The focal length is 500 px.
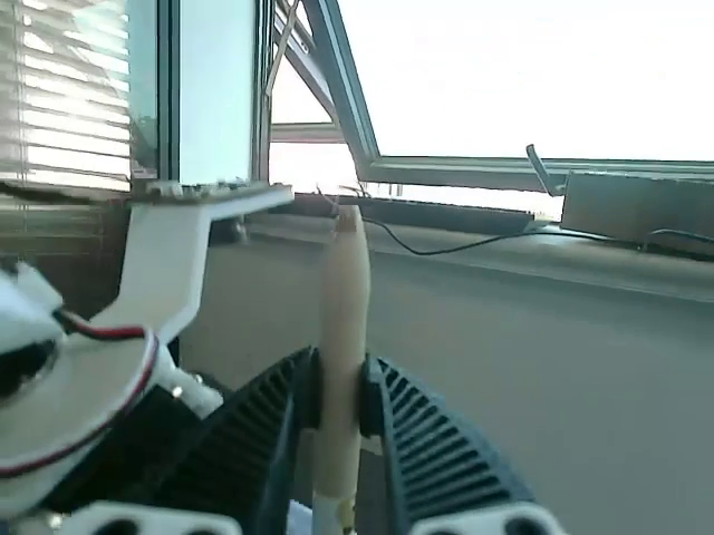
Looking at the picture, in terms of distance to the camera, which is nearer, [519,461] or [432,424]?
[432,424]

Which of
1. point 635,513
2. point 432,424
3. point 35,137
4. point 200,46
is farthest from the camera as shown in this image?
point 200,46

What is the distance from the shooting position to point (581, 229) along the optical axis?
41.3 centimetres

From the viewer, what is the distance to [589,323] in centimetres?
41.9

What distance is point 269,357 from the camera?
651 millimetres

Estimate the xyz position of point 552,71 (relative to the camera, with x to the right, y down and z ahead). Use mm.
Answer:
(258, -279, 717)

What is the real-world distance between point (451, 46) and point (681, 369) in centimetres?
58.9

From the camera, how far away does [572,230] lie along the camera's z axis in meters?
0.419

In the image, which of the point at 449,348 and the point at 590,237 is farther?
the point at 449,348

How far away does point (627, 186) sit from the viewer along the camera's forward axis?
38.3cm

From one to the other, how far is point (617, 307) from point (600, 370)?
5.8cm

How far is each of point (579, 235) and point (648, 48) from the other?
1.247 ft

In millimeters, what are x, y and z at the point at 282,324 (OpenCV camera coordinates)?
(-110, 71, 627)

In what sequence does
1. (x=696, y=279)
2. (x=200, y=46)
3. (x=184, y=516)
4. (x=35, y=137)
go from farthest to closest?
(x=200, y=46)
(x=35, y=137)
(x=696, y=279)
(x=184, y=516)

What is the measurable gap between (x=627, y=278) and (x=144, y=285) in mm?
348

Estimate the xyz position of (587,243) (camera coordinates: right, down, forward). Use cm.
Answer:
(17.4, -2.0, 40.6)

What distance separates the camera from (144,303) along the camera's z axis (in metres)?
0.148

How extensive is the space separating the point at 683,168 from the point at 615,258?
0.398 metres

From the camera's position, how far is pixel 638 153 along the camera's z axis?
2.336 ft

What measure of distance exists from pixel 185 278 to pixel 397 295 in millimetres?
385

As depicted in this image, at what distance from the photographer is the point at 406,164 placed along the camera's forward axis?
0.921 metres

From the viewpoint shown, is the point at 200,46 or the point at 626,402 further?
the point at 200,46

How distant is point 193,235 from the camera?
148 mm
